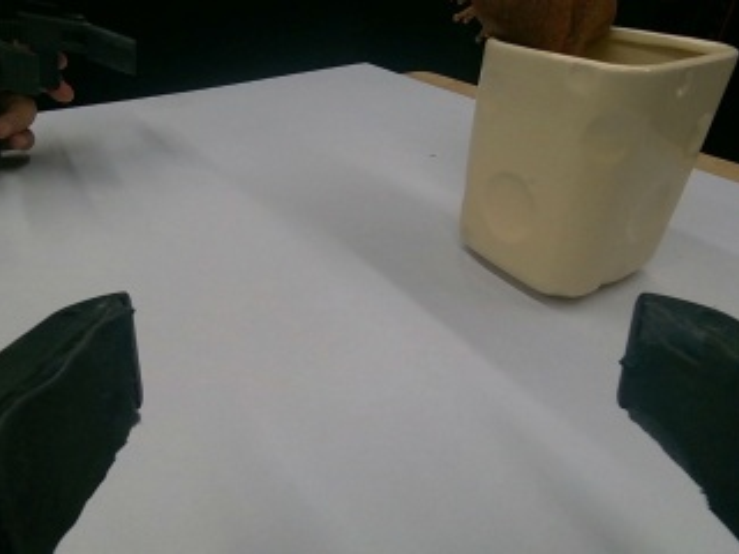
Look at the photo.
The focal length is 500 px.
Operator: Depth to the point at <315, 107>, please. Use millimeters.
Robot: 510 mm
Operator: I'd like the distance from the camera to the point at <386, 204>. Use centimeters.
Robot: 33.7 cm
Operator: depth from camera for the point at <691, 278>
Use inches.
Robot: 10.7 in
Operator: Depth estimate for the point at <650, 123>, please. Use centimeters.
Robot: 19.9 cm
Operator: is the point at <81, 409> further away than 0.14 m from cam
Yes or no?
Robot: no
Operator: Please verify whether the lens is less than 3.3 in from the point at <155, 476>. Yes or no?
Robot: no
